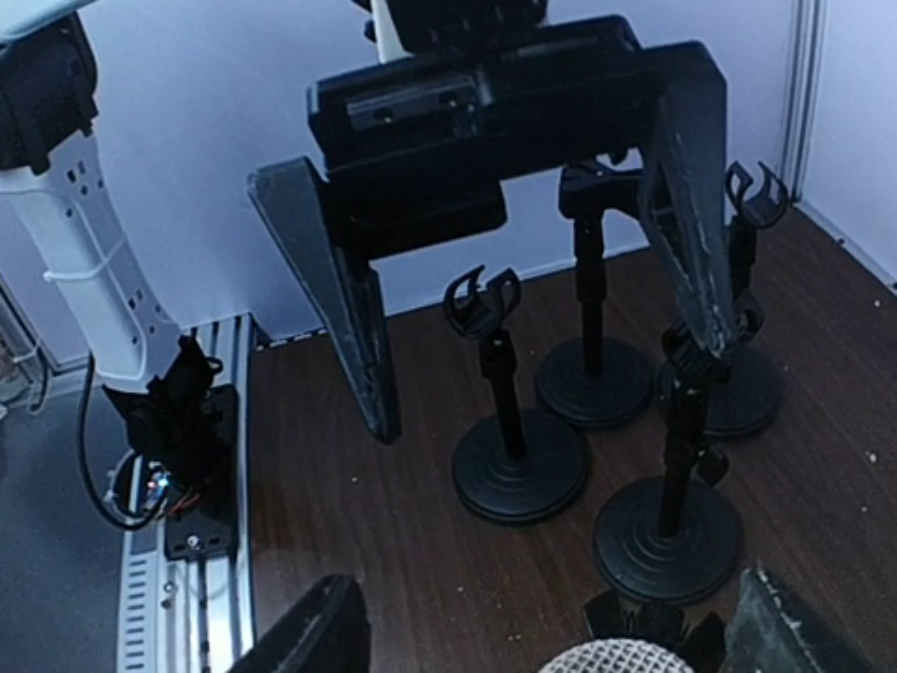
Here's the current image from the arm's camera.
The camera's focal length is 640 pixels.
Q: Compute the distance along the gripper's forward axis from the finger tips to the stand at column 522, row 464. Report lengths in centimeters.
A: About 33.0 centimeters.
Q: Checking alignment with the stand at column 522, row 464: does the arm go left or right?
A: Left.
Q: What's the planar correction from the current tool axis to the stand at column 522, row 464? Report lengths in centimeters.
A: Left 1.6 centimeters, down 25.8 centimeters.
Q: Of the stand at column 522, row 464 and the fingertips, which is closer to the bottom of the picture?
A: The fingertips.
